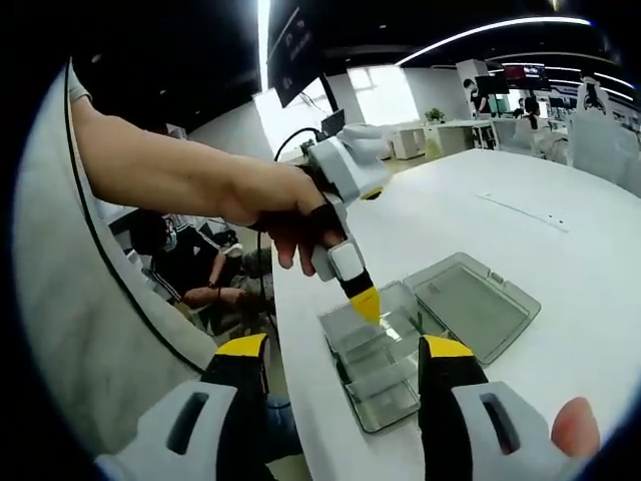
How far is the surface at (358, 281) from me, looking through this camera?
0.187m

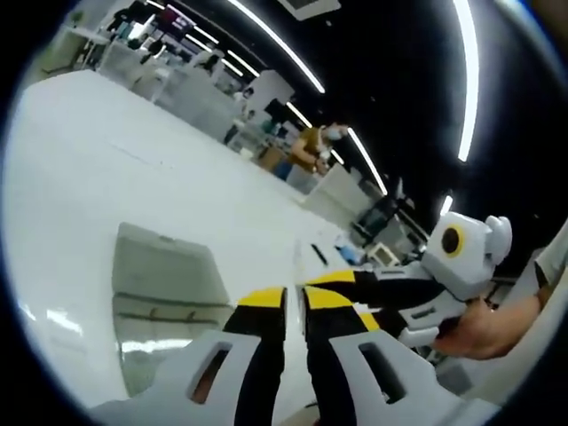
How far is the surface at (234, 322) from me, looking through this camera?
0.071m

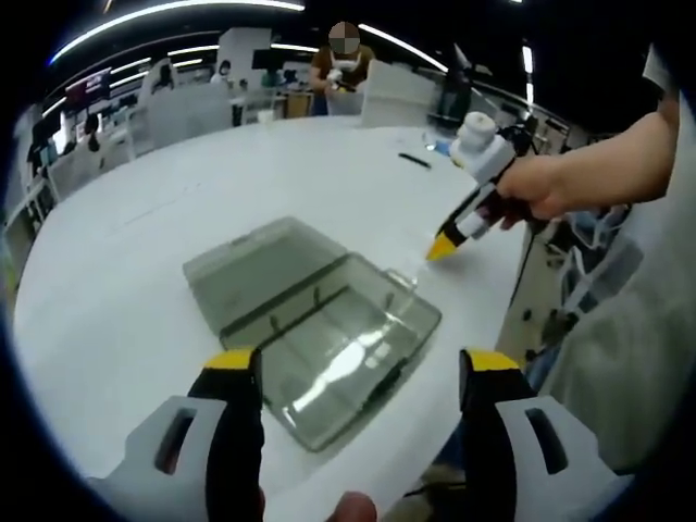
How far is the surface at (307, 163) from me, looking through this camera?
0.548m

